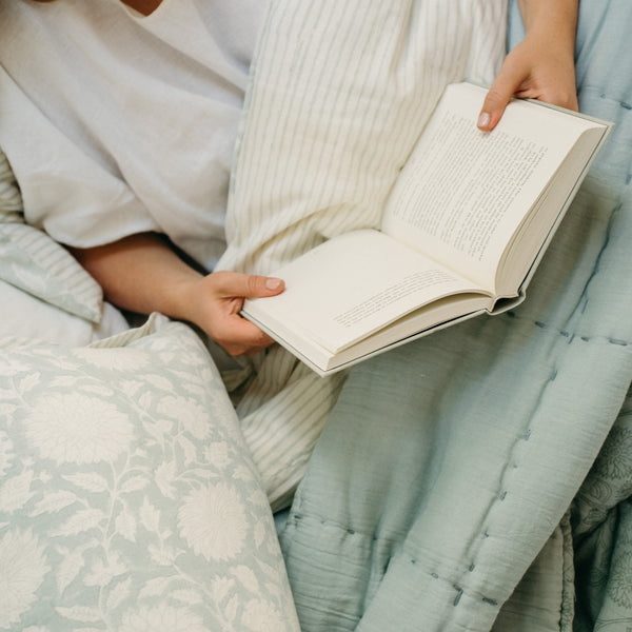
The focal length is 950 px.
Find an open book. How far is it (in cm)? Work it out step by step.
Pixel: (438, 235)
Endpoints: (290, 349), (590, 118)
Size in pixels = √((590 − 290)² + (349 − 118)²) = 379 px
True size ≈ 27.0 cm
Depth = focal length × true size / size in pixels = 950 × 27.0 / 379 = 67.7 cm
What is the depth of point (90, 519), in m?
0.596
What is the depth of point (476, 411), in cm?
70.0
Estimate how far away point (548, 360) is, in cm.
68.7
